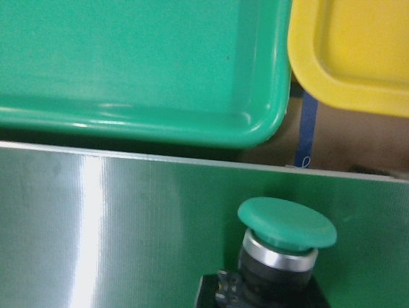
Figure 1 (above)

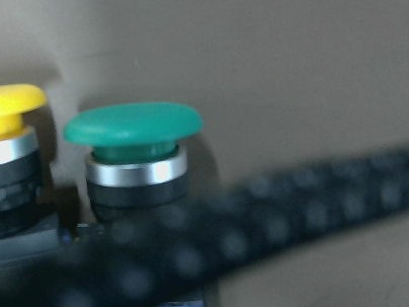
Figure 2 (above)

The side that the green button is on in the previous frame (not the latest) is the right.
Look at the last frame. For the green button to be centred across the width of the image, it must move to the right.
